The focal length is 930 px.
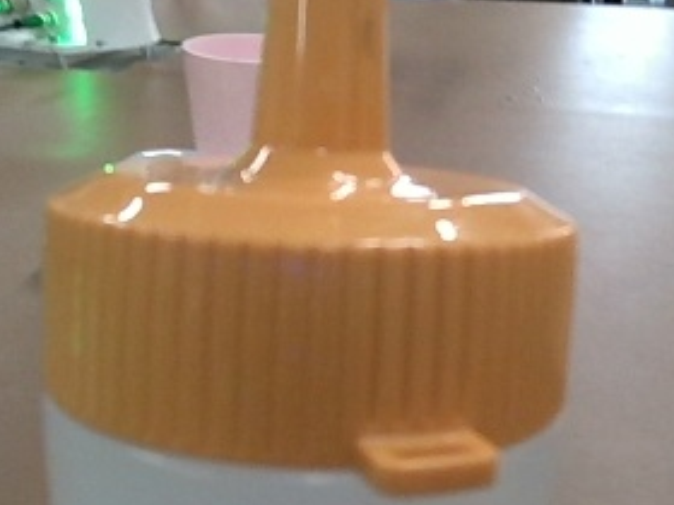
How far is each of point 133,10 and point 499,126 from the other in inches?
18.96

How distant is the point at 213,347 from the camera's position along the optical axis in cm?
6.9

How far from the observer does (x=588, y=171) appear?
721mm

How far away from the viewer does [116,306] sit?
7.2 cm

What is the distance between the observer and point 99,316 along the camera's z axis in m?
0.074

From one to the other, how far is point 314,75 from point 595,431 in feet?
1.088

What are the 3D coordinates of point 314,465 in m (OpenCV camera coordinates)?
(-0.002, 0.016, 0.069)

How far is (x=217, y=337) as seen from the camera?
0.225 feet

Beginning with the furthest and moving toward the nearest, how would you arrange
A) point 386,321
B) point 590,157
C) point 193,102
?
point 590,157 → point 193,102 → point 386,321

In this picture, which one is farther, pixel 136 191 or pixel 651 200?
pixel 651 200

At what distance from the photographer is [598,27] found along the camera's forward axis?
4.575ft

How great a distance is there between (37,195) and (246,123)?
0.706ft

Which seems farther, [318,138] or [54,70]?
[54,70]

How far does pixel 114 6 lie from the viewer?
1.067 meters

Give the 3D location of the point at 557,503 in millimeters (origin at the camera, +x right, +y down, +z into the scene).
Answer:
(82, 93, 339)

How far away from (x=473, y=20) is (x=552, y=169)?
29.22 inches

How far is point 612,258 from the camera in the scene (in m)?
0.560

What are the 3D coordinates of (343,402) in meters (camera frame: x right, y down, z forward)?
(0.000, 0.011, 0.068)

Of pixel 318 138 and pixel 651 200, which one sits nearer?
pixel 318 138

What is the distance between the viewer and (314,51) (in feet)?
0.279

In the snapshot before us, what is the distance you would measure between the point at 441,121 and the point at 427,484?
803 mm

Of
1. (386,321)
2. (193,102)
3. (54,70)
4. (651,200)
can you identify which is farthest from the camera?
(54,70)
